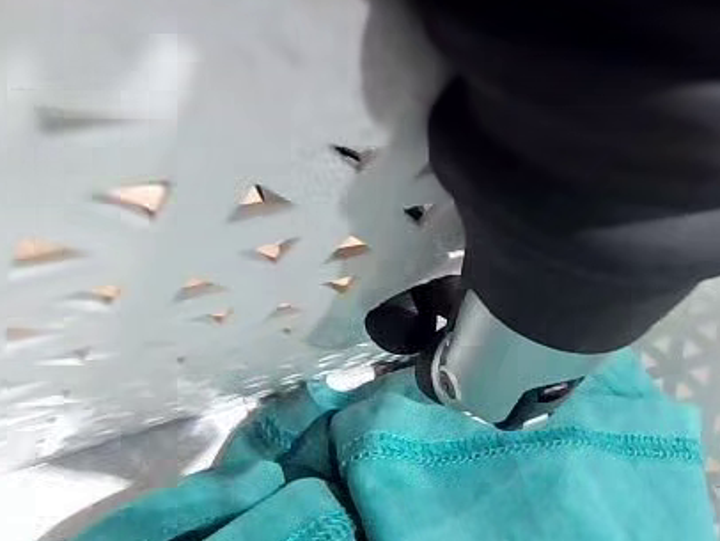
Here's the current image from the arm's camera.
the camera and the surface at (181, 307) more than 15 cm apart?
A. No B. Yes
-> A
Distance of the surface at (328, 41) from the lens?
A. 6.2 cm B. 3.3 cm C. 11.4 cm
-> A
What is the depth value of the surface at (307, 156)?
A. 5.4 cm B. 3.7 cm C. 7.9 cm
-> C
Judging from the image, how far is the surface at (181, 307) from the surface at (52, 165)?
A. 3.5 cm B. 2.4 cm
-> A
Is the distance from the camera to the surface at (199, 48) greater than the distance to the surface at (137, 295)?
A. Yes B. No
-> B
